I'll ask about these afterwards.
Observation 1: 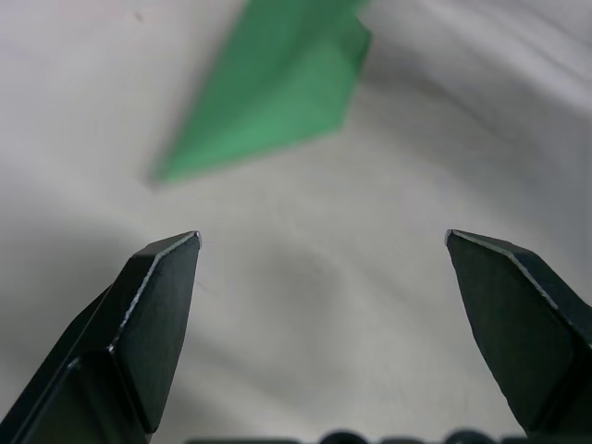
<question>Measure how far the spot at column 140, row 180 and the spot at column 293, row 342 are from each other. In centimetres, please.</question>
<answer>approx. 9.1 cm</answer>
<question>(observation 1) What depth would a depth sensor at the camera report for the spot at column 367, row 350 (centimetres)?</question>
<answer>approx. 14.1 cm</answer>
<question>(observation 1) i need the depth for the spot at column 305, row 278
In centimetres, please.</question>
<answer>approx. 15.0 cm</answer>
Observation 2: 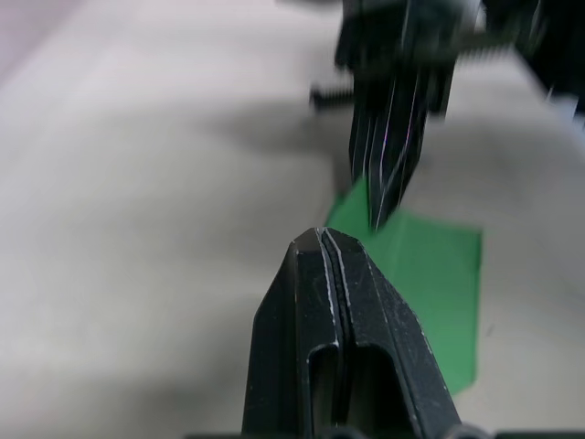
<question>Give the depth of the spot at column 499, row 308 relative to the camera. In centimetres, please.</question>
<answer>approx. 14.7 cm</answer>
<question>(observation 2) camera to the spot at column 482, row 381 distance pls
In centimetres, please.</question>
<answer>approx. 12.9 cm</answer>
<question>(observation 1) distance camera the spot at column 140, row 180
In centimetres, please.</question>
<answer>approx. 15.1 cm</answer>
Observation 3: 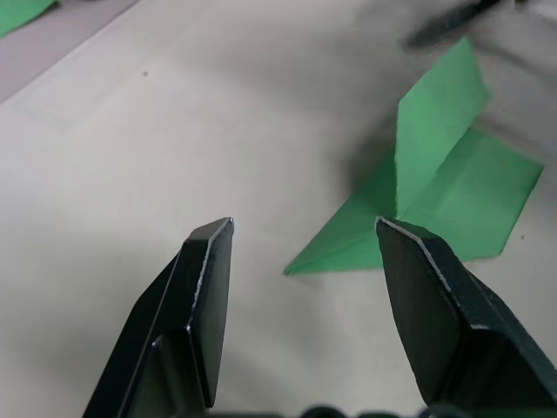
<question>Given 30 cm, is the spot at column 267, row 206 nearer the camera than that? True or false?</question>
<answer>true</answer>
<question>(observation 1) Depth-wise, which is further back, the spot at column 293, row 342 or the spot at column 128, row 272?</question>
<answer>the spot at column 293, row 342</answer>
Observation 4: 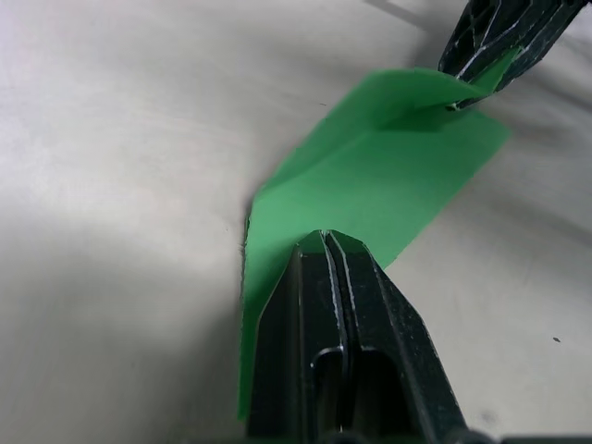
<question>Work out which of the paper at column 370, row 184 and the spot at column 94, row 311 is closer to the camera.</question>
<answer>the spot at column 94, row 311</answer>
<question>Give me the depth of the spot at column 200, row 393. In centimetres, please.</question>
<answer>approx. 7.7 cm</answer>
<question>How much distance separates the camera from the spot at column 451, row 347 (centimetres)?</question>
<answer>approx. 9.4 cm</answer>
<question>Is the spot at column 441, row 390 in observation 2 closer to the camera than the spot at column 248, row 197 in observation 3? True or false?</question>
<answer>true</answer>
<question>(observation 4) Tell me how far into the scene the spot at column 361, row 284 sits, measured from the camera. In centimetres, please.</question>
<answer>approx. 7.1 cm</answer>
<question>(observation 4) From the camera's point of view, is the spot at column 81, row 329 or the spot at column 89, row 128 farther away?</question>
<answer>the spot at column 89, row 128</answer>
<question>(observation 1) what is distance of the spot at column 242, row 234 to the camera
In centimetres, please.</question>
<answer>approx. 15.0 cm</answer>
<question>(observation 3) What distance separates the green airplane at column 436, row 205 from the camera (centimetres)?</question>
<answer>approx. 17.3 cm</answer>
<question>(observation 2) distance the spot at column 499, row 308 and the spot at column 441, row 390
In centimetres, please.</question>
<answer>approx. 11.0 cm</answer>
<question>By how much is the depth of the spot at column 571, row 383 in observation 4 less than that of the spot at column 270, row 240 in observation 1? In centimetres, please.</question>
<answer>5.8 cm</answer>
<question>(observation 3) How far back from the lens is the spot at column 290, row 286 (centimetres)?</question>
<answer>approx. 14.5 cm</answer>
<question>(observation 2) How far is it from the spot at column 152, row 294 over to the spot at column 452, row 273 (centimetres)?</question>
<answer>approx. 12.9 cm</answer>
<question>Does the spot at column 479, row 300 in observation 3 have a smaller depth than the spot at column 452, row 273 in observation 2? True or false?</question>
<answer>true</answer>
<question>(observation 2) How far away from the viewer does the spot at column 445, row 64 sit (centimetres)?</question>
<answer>approx. 15.5 cm</answer>
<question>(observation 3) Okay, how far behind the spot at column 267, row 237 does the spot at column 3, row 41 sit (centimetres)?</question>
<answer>approx. 7.1 cm</answer>
